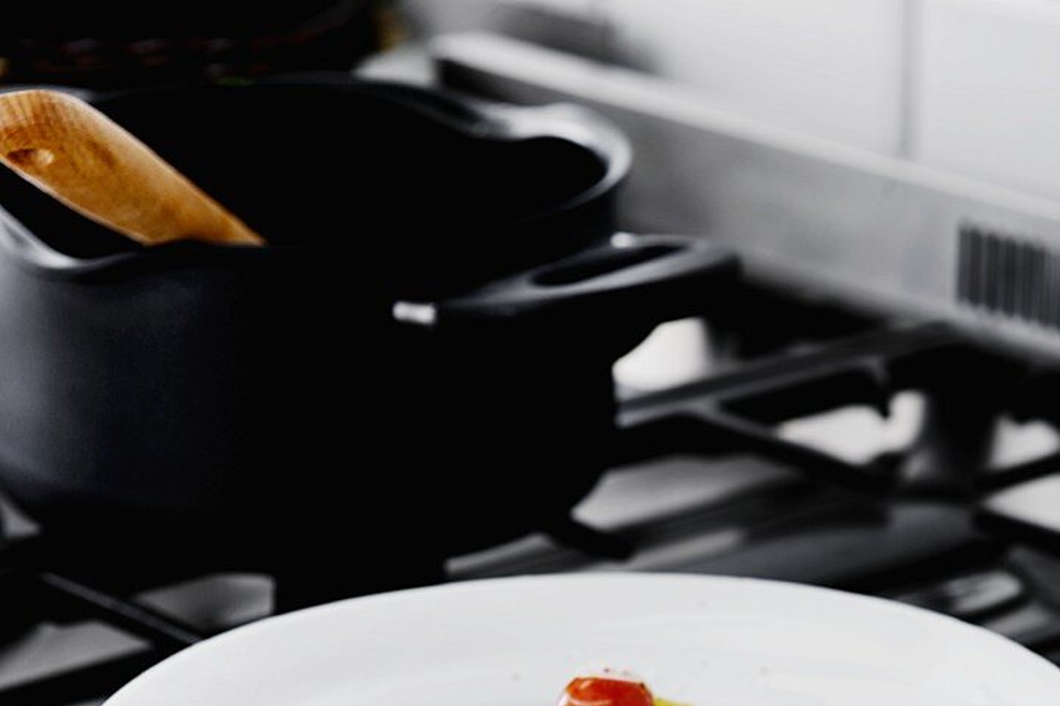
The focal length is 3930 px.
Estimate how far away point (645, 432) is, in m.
1.325
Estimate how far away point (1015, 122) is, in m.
1.496
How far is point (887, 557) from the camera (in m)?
1.248
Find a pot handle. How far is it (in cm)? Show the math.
Pixel: (604, 288)
Edges: (433, 317), (737, 264)
Span in the image = √((737 − 433)² + (317 − 264)²) = 309 px
Actual span ≈ 8.7 cm
Distance from the camera = focal length × actual span / span in the image = 3930 × 8.7 / 309 = 110.7 cm
